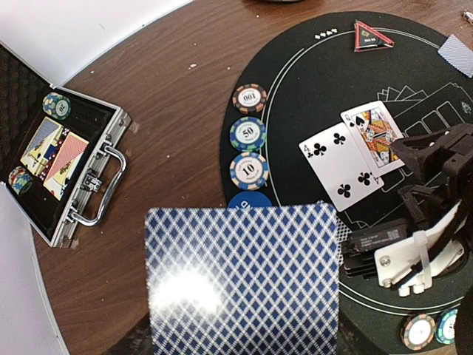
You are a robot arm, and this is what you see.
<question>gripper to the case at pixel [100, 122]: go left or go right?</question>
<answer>left</answer>
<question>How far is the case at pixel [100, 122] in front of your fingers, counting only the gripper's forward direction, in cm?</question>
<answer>24.7</answer>
